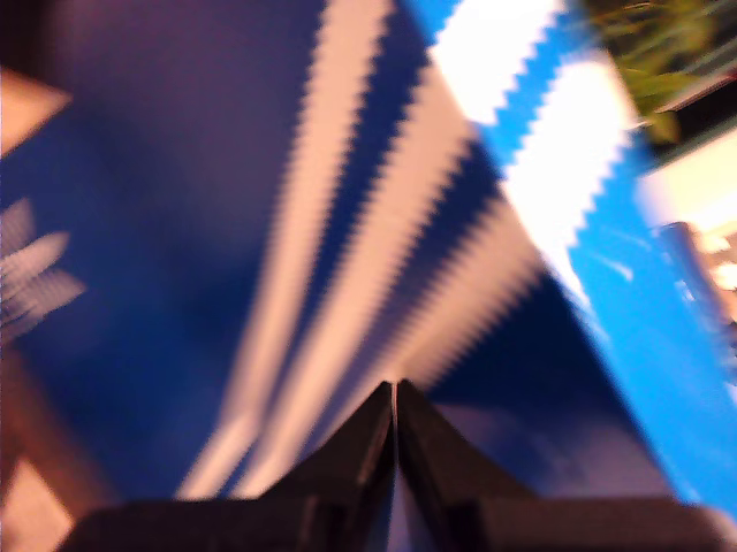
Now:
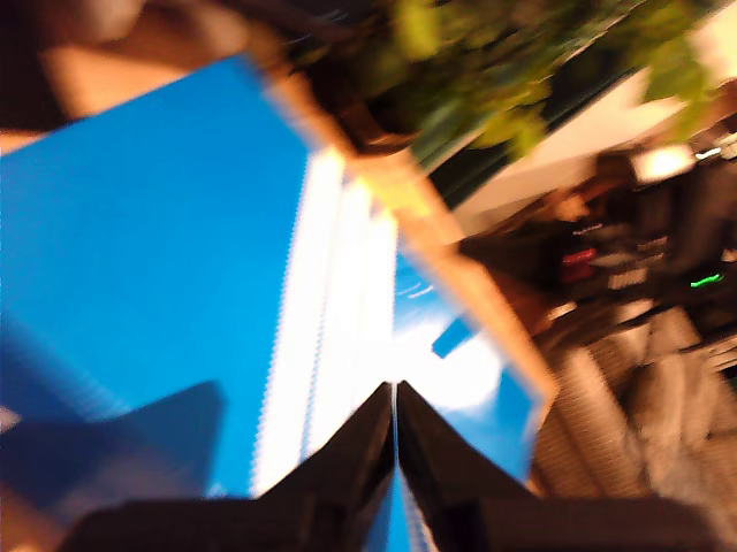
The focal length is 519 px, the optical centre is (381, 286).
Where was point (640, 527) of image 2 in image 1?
on the gripper
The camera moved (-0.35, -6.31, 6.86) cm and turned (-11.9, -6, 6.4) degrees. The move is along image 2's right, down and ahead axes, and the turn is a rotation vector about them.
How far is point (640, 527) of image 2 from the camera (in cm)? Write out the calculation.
Match in image 1: it moves with the camera, so can't triangulate
Depth ≈ 5.3 cm
